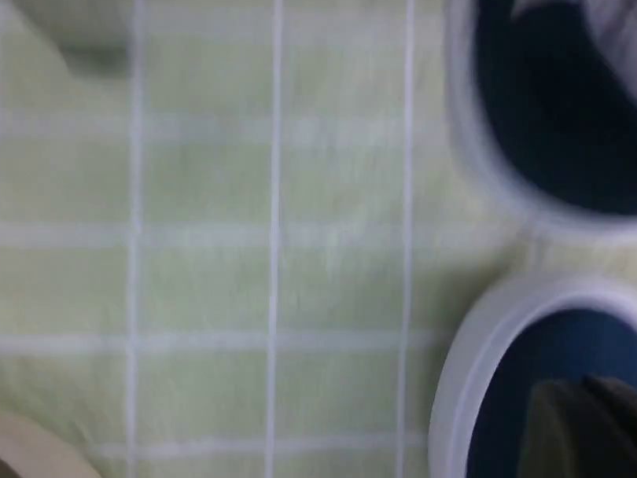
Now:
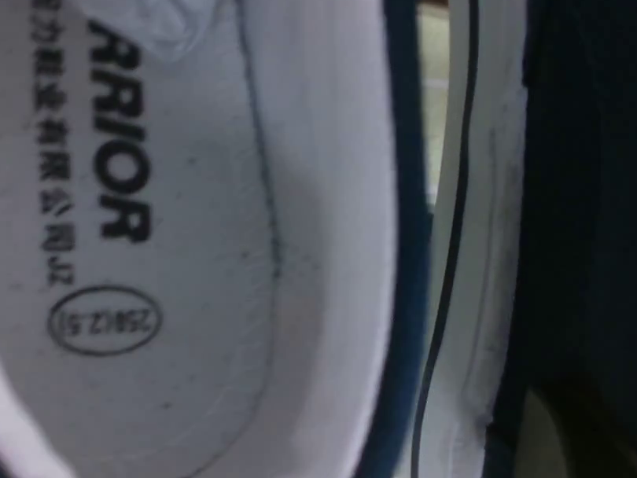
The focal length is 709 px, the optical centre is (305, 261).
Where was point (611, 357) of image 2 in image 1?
moved
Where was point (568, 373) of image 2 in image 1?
moved
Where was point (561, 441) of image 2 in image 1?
on the gripper
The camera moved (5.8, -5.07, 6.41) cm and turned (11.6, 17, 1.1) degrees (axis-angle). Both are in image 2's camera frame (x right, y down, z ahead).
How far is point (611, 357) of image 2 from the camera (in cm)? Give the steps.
In image 1: it moved, so can't triangulate
Estimated depth: about 10.2 cm
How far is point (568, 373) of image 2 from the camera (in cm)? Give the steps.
In image 1: it moved, so can't triangulate
Estimated depth: about 11.0 cm
